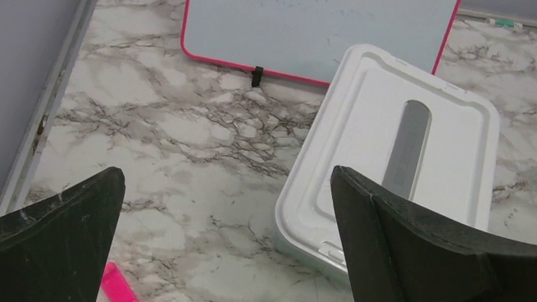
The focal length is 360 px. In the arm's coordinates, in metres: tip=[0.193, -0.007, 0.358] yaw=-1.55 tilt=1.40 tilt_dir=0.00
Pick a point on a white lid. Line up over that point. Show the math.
White lid: at (377, 83)
Spot straight below the gripper: (200, 280)
Gap right in the image ≈ 0.201 m
Gap up in the image ≈ 0.212 m
Image right, in the arm's axes = (cos(yaw), sin(yaw)) = (cos(-1.55), sin(-1.55)) = (0.021, -1.000)
Image up, in the arm's axes = (-sin(yaw), cos(yaw)) = (1.000, 0.021)
Move = gap right × image right + gap up × image up = 0.201 × (0.021, -1.000) + 0.212 × (1.000, 0.021) = (0.216, -0.197) m
Target = tip + move = (0.193, -0.007) + (0.216, -0.197) = (0.409, -0.204) m
Distance to move = √(0.216² + (-0.197)²) = 0.292 m
Lined up to begin with (within 0.02 m)? 0.292 ≥ 0.02, so no
